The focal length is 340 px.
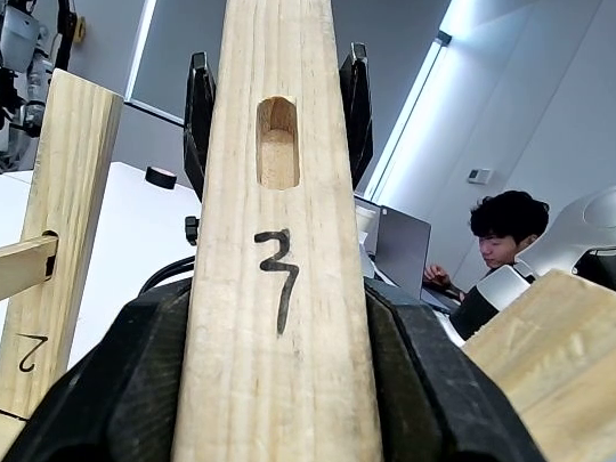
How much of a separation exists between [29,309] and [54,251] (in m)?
0.04

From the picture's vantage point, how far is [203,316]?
0.07m

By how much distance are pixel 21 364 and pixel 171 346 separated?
197mm

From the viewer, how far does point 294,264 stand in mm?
79

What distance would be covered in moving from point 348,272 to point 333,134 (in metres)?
0.04

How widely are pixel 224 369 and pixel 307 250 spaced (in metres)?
0.03

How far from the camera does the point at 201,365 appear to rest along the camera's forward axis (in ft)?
0.22

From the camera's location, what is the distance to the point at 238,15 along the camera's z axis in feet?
0.41

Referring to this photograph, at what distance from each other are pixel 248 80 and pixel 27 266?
147 mm

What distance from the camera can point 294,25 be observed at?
12.3cm

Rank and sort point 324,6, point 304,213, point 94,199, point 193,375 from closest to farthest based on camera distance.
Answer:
1. point 193,375
2. point 304,213
3. point 324,6
4. point 94,199

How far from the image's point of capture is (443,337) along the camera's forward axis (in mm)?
64

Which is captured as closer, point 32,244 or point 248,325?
point 248,325

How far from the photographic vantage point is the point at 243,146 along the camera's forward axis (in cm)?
9.6

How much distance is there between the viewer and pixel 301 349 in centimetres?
7.0

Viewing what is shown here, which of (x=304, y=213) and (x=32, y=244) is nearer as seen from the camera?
(x=304, y=213)

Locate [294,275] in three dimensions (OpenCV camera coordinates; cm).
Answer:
(-0.3, 1.0, 7.8)

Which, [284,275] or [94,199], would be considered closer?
[284,275]

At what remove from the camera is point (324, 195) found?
91mm

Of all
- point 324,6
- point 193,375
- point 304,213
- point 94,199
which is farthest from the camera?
point 94,199

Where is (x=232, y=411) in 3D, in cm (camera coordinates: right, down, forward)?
(-1.5, 3.5, 6.3)

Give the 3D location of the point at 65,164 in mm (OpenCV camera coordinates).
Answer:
(-126, -34, 176)
